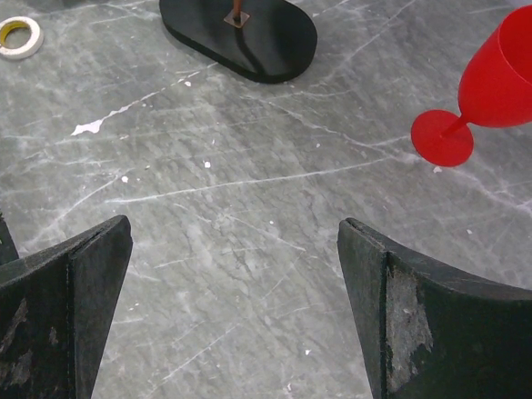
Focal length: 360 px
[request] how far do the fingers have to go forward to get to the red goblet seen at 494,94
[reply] 15.7 cm
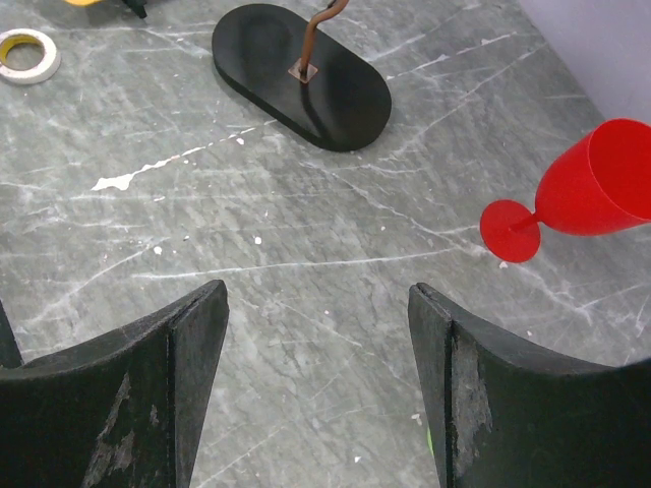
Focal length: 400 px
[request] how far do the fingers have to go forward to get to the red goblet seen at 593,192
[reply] 13.1 cm
